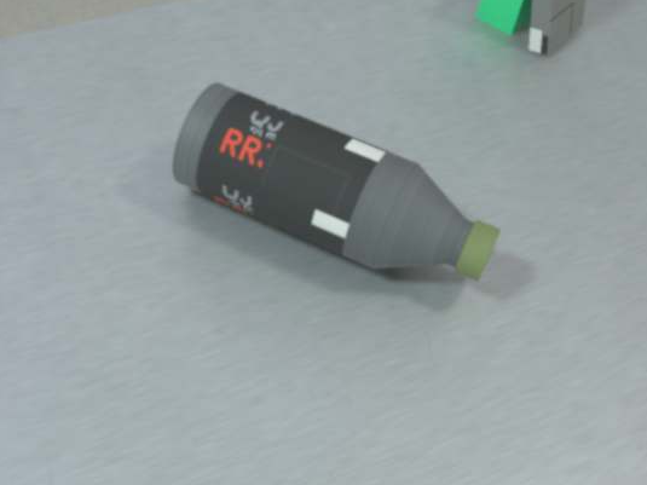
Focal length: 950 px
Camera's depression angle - 50°
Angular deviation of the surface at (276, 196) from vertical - 18°
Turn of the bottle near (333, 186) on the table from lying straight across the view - 25°
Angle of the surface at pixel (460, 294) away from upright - 90°
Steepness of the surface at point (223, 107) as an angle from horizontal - 6°
